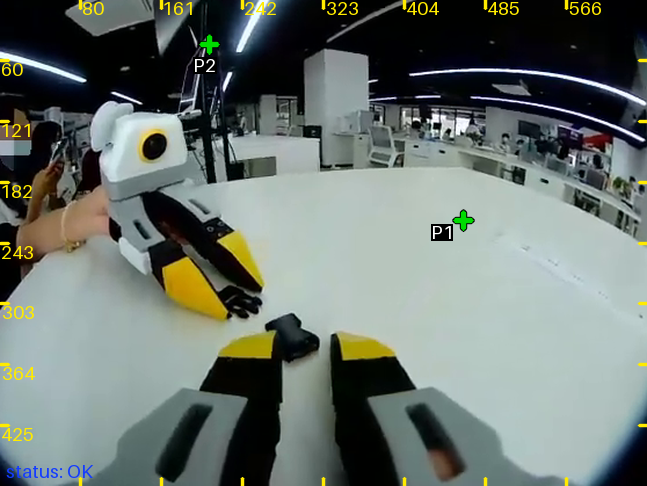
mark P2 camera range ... 49.6 cm
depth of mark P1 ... 30.2 cm
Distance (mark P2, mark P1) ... 80.1 cm
